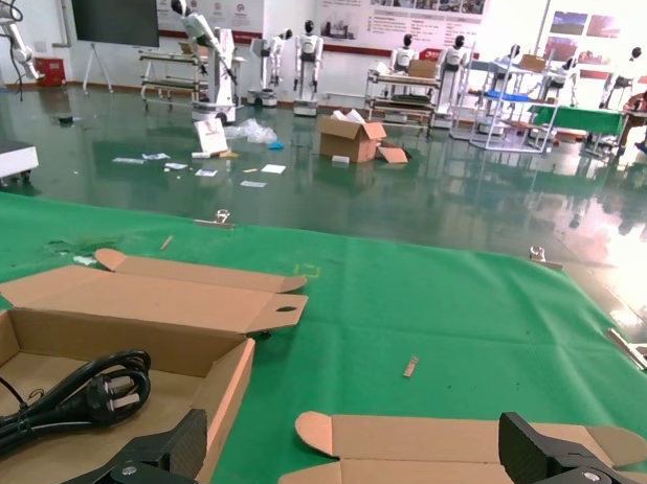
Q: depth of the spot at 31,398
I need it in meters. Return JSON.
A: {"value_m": 0.363}
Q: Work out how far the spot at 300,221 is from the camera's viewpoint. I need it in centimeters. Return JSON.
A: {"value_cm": 280.7}
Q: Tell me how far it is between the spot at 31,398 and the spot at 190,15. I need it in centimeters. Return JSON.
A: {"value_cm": 539.6}
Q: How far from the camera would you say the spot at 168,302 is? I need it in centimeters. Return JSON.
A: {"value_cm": 45.8}
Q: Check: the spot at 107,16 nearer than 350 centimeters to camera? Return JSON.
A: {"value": false}
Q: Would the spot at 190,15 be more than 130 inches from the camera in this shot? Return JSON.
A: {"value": true}
